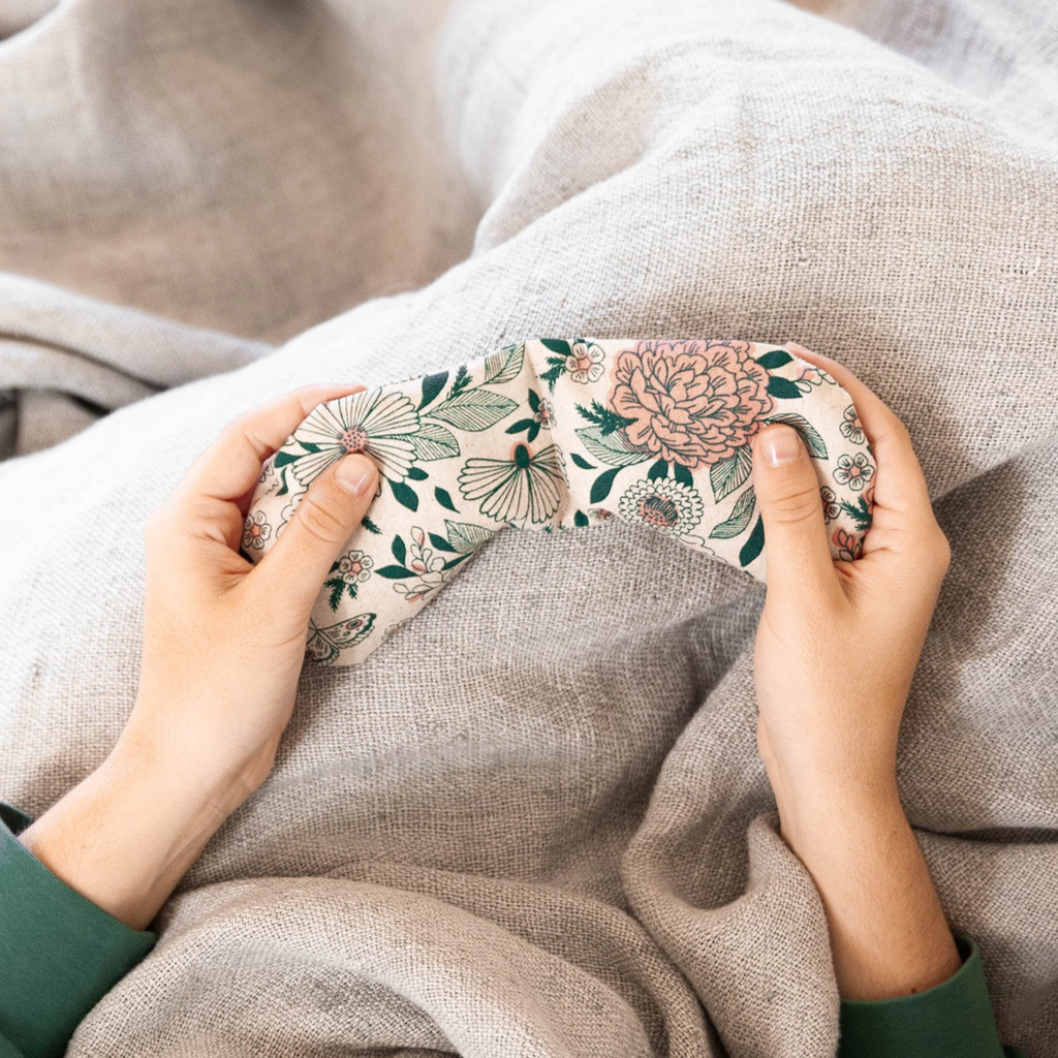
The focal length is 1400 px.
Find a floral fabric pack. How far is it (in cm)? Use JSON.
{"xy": [560, 465], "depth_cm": 47.2}
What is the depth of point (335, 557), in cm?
46.1
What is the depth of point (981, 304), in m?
0.456
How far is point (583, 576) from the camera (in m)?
0.483
